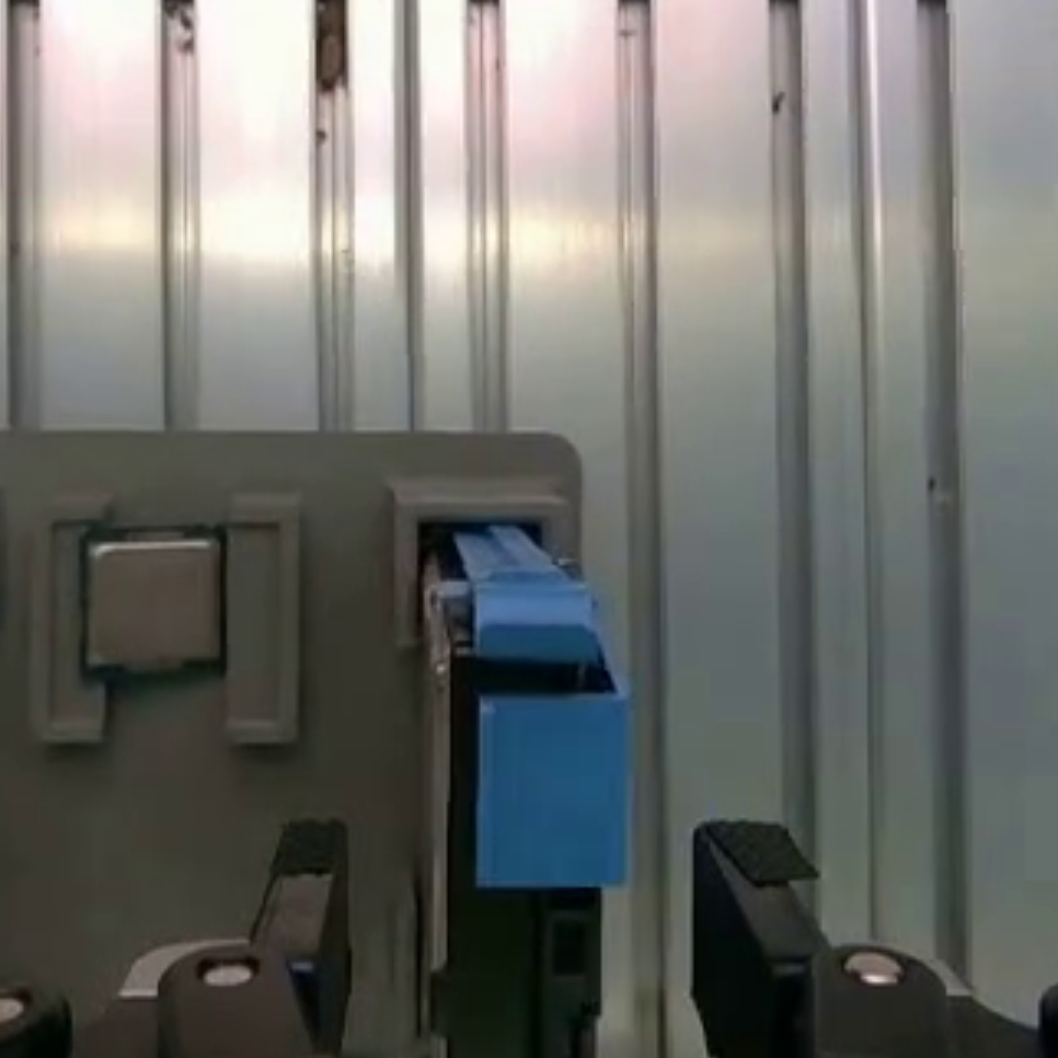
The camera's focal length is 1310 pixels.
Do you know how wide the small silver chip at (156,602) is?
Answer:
approx. 3.2 cm
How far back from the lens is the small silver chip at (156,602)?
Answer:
approx. 31.8 cm
